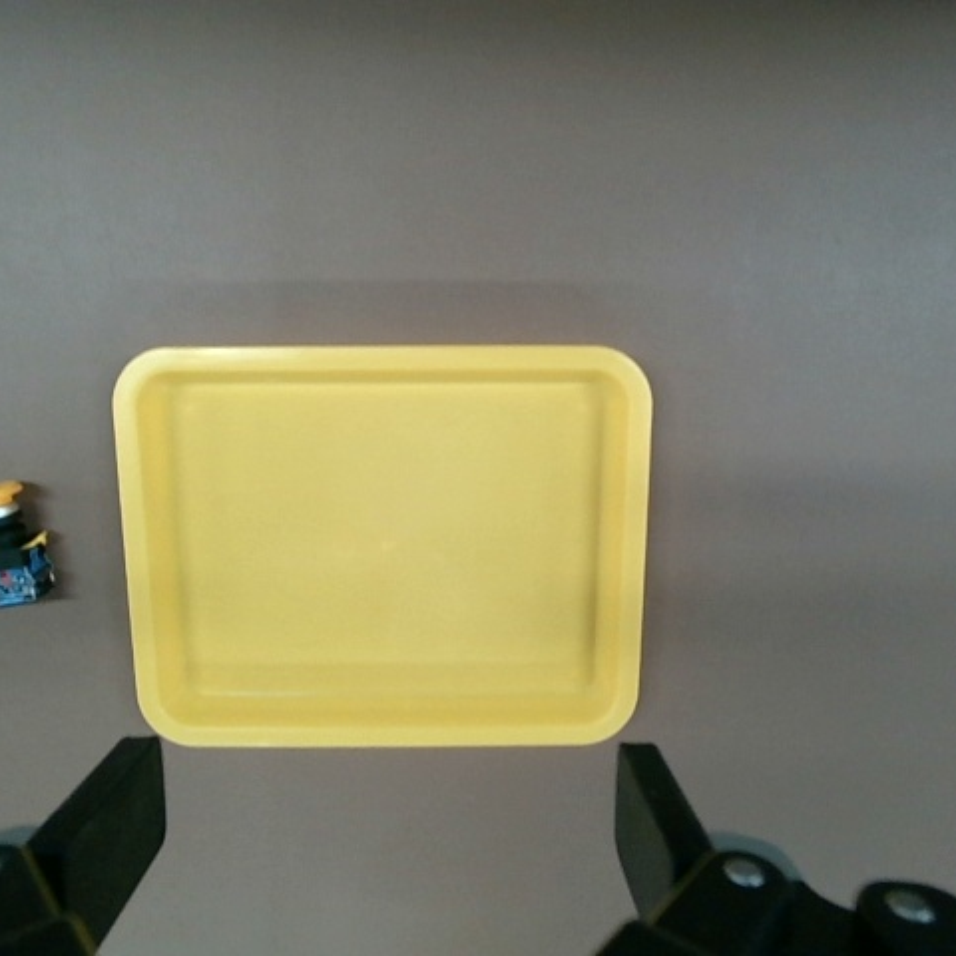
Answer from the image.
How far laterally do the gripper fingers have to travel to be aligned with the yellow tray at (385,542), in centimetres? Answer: That's 2.9 cm to the left.
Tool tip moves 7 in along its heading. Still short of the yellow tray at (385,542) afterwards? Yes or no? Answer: Yes.
